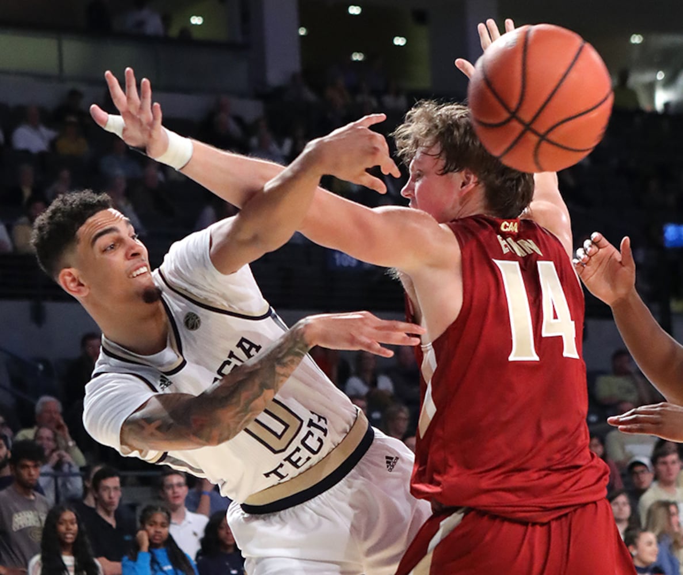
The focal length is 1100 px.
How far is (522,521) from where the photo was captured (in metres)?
3.06

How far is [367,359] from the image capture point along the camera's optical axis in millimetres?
10188

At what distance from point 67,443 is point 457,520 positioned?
556cm

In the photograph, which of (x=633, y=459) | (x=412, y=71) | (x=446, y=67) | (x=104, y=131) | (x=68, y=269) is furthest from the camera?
(x=412, y=71)

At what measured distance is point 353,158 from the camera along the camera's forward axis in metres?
3.03

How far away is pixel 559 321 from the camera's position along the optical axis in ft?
10.3

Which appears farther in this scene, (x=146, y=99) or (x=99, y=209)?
(x=99, y=209)

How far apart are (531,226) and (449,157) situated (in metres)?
0.34

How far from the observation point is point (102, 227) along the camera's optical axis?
12.7 feet

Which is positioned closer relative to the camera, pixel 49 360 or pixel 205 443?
pixel 205 443

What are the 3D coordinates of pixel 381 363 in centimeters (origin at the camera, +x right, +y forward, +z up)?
(42, 1136, -78)

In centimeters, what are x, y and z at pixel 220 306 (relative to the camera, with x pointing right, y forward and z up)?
(-40, 364, -6)

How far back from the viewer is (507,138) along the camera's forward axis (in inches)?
122

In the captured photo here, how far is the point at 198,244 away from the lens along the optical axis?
141 inches

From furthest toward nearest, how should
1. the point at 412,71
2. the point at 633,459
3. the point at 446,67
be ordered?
the point at 412,71 > the point at 446,67 > the point at 633,459

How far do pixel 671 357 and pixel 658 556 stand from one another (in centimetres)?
482

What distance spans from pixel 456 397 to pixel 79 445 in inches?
233

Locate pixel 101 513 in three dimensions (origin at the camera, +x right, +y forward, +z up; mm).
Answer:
(-1573, 7215, -1484)

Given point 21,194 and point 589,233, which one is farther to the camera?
point 589,233

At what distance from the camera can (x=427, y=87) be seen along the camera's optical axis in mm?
20141

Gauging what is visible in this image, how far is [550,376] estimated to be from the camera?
10.2 ft

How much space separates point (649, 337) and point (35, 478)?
4318mm

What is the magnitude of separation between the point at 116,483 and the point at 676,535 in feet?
14.5
